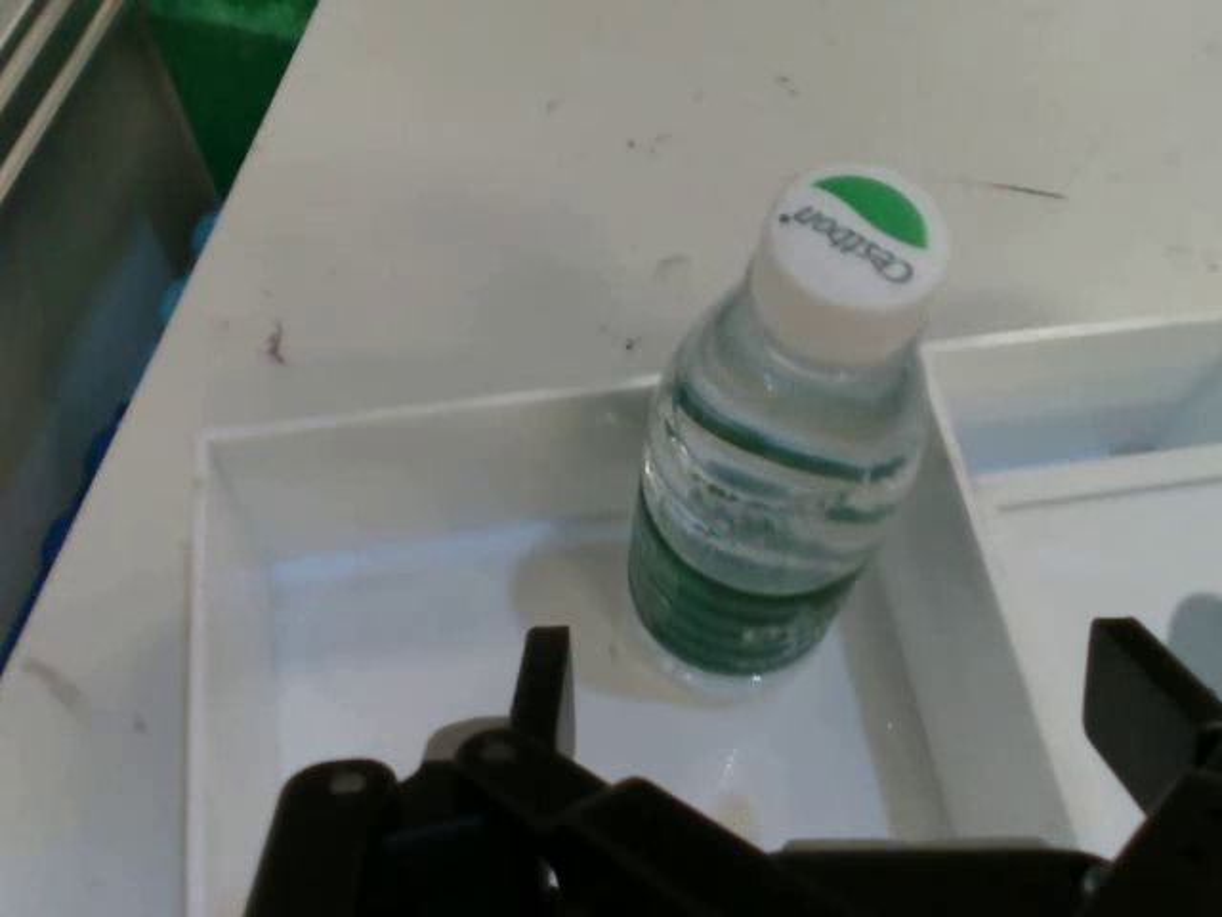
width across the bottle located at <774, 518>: 5.9 cm
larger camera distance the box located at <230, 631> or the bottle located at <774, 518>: The box
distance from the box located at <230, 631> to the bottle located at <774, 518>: 14.4 cm
